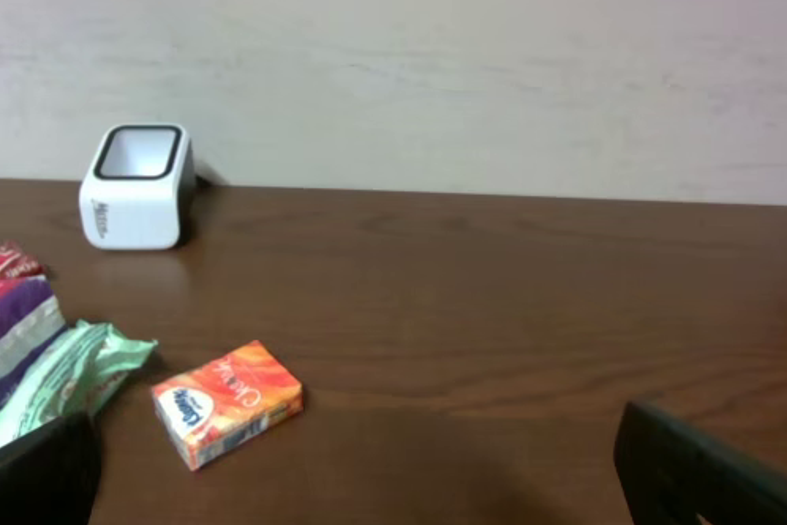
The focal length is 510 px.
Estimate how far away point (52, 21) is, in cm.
53.5
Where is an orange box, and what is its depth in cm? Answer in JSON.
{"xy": [222, 402], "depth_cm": 28.6}
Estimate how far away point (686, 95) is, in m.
0.547
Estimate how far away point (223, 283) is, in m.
0.437
